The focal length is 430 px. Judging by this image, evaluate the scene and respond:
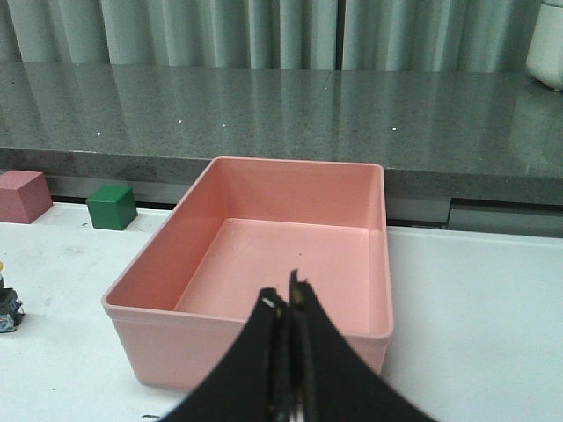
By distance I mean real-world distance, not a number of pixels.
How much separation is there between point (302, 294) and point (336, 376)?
0.115ft

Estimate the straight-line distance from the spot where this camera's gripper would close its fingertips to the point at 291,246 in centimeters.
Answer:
47.7

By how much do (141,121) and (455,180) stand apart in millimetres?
546

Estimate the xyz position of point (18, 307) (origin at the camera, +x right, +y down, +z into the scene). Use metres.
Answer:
(-0.287, 0.118, 0.483)

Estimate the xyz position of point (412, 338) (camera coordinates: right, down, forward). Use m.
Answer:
(0.138, 0.143, 0.451)

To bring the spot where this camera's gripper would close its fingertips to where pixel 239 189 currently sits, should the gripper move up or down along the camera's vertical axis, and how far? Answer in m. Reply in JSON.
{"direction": "up", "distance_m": 0.049}

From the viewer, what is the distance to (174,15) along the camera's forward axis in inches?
46.27

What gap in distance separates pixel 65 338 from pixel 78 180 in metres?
0.314

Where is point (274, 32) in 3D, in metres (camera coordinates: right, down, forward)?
(-0.013, -0.455, 1.179)

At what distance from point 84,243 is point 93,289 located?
0.114m

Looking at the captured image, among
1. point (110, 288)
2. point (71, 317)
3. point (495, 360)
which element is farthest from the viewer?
point (71, 317)

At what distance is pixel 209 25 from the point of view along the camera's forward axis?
1180 millimetres

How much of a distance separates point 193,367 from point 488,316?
0.319 metres

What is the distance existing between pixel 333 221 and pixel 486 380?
286 millimetres

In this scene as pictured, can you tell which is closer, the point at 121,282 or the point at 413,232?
the point at 121,282

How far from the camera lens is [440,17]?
1.070 metres

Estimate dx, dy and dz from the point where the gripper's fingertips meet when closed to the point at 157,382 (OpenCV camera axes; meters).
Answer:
(-0.115, 0.136, 0.286)

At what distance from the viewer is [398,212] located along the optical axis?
2.106 ft

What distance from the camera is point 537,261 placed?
22.11 inches

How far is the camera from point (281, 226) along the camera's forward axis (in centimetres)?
63.8

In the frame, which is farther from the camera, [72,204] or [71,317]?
[72,204]

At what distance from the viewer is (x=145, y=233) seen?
2.091 ft

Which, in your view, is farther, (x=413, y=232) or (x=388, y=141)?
(x=388, y=141)

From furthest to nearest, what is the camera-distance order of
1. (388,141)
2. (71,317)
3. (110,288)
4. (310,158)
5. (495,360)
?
1. (388,141)
2. (310,158)
3. (71,317)
4. (495,360)
5. (110,288)

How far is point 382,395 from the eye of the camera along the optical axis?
6.7 centimetres

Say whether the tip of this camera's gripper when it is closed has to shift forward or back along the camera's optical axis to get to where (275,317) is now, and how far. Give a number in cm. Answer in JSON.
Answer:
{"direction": "back", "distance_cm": 2.2}

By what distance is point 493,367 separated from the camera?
16.48 inches
